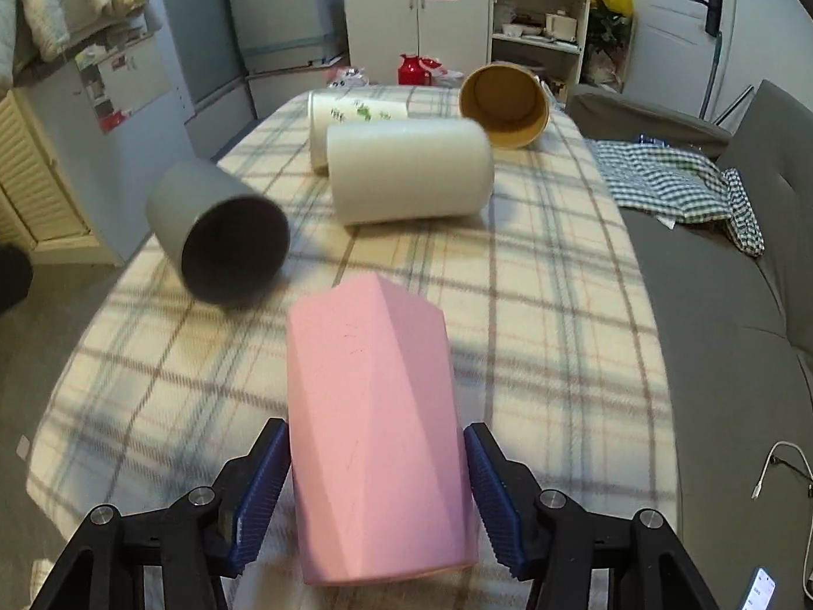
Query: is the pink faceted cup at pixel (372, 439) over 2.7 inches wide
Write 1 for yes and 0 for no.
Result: 0
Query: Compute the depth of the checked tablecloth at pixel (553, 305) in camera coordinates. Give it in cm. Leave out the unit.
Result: 19.4
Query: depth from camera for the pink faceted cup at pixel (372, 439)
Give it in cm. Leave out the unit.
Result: 9.2
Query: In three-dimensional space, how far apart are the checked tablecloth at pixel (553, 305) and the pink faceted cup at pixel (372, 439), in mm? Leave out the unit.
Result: 153
